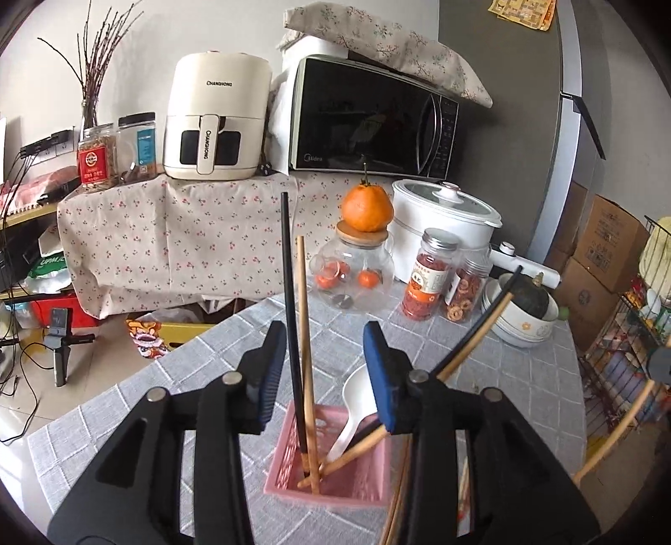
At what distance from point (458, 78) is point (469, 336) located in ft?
2.22

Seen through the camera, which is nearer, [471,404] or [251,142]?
[471,404]

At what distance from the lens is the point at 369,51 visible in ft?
1.27

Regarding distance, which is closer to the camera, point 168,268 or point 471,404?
point 471,404

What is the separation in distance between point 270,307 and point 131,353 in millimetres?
487

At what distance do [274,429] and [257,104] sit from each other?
0.59 meters

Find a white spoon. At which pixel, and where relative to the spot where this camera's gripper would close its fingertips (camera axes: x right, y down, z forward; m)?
(355, 403), offset (0.022, 0.062, 0.029)

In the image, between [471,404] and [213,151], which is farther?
[213,151]

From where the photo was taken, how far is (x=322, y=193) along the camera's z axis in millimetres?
584

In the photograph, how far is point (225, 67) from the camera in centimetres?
37.8

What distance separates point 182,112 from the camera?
1.332 ft

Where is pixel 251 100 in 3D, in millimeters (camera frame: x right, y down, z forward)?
(-154, -348, 454)

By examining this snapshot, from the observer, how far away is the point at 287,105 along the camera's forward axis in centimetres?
45.9

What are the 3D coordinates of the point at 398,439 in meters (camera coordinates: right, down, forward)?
(0.082, 0.195, 0.229)

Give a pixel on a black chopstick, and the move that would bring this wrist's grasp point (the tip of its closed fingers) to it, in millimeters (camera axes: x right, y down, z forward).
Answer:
(289, 302), offset (-19, -13, 15)

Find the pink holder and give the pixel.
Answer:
(331, 478)

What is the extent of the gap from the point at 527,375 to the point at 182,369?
52.0cm

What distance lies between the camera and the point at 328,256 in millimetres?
426

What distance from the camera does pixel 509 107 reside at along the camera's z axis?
52.9 cm

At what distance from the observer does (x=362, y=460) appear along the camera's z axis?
0.18 meters
